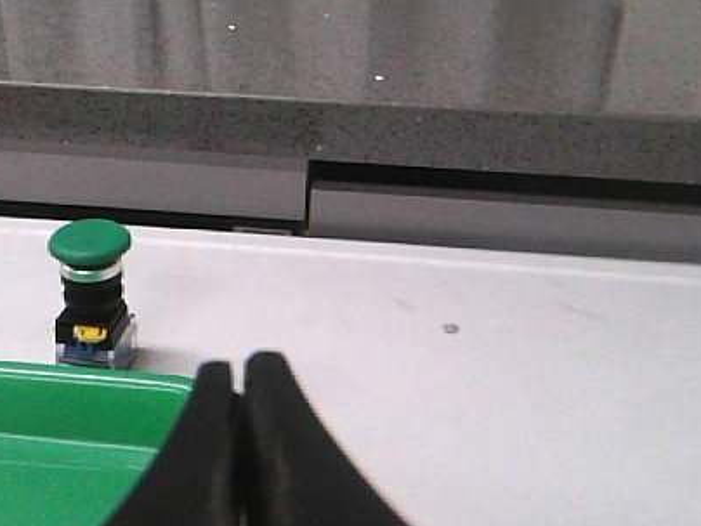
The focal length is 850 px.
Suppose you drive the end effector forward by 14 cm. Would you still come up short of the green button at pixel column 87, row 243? yes
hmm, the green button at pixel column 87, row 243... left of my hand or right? left
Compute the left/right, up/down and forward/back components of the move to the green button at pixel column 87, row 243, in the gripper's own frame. left by 7.2 cm; down by 9.1 cm; forward by 26.0 cm
